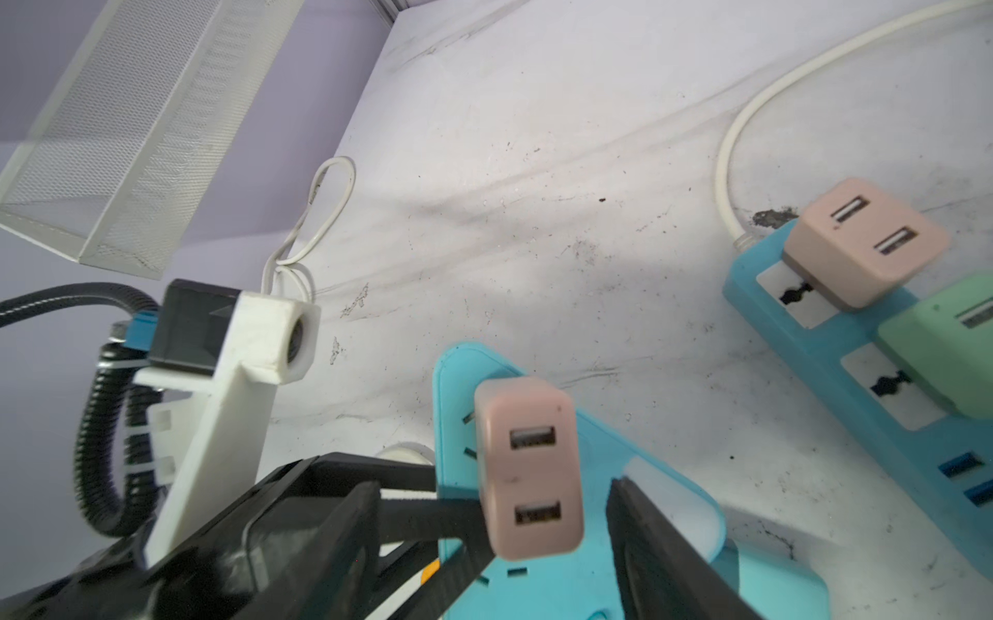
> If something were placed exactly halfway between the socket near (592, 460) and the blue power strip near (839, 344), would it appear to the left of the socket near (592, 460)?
no
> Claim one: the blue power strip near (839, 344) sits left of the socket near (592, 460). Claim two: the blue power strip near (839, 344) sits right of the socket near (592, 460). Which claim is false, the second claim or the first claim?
the first claim
